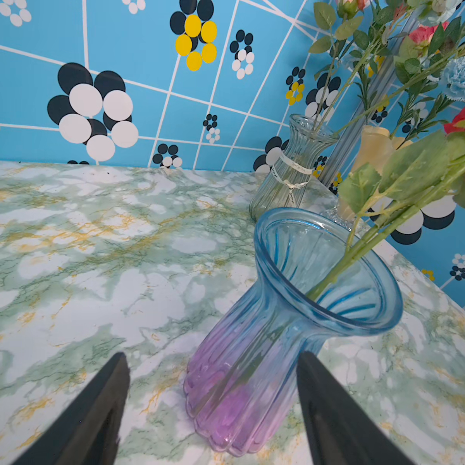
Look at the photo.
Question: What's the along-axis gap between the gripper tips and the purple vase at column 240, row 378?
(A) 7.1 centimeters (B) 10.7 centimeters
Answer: (A)

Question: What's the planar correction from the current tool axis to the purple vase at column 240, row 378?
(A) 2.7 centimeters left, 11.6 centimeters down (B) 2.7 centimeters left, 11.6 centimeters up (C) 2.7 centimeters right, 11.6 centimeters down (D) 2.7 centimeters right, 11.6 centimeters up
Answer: (C)

